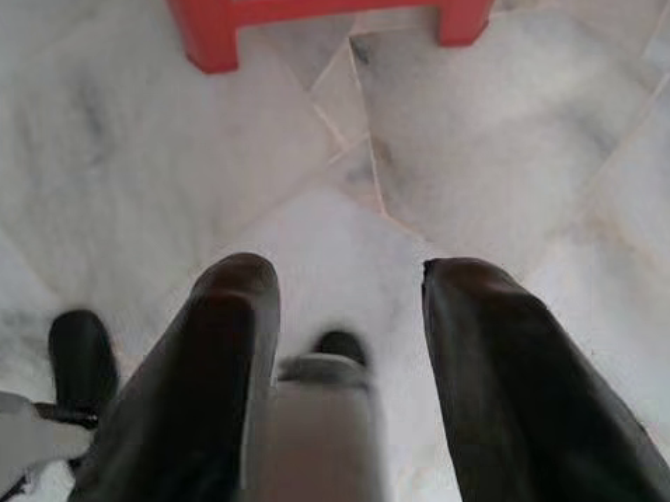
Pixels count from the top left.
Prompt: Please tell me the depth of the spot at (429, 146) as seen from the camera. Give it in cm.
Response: 65.3 cm.

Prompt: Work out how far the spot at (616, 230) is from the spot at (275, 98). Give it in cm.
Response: 42.1 cm.

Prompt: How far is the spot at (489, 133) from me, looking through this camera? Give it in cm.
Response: 65.4 cm.

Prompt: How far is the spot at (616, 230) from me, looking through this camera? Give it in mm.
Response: 653 mm.

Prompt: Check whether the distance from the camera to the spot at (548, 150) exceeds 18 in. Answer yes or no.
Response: Yes.

